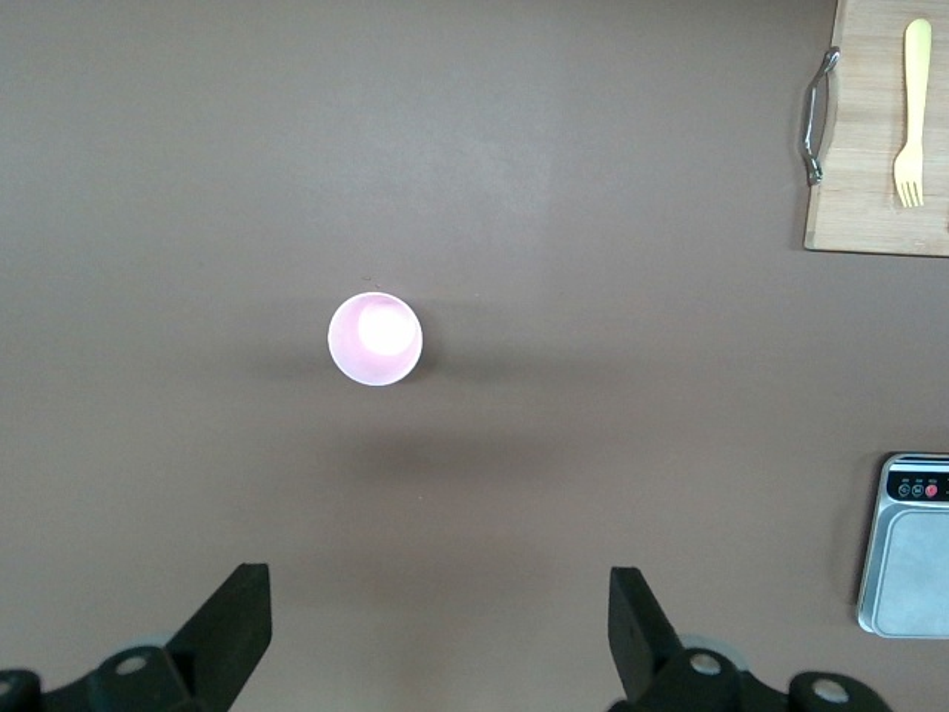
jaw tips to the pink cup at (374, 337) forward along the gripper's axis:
38.2 cm
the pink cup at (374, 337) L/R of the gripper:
left
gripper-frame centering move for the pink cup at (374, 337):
left by 8.9 cm / up by 5.2 cm
